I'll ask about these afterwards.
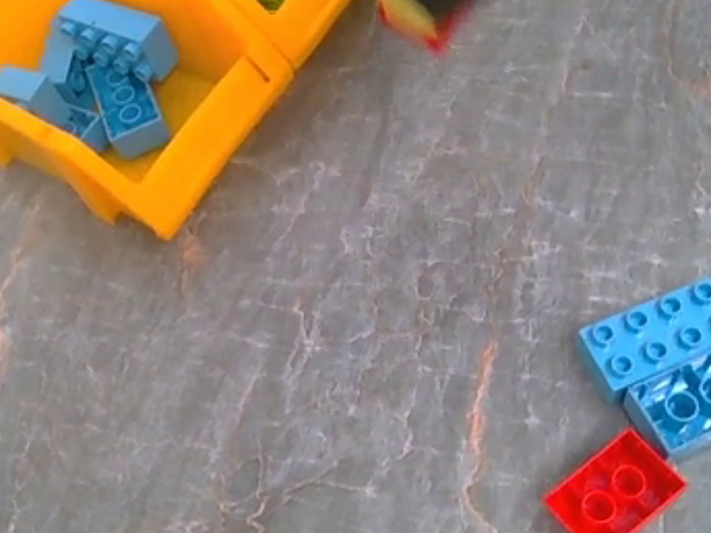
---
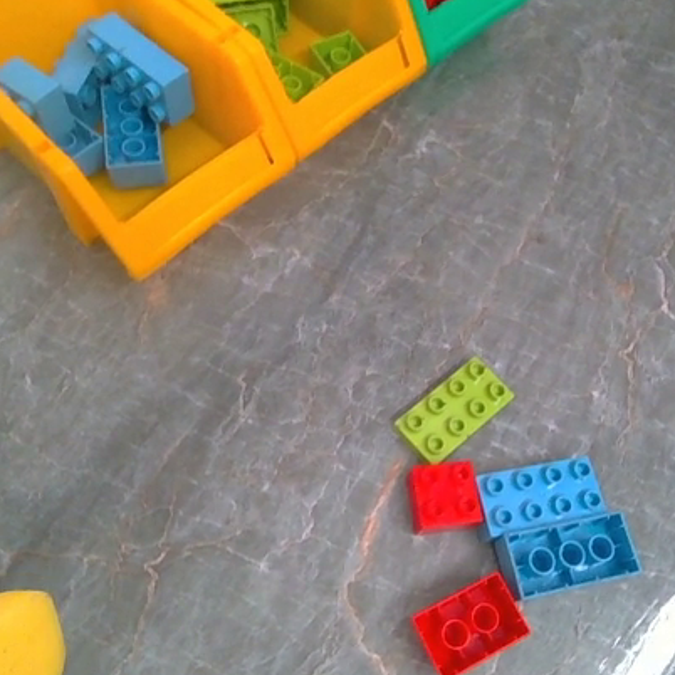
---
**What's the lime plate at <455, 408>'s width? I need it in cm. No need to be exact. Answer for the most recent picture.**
3 cm.

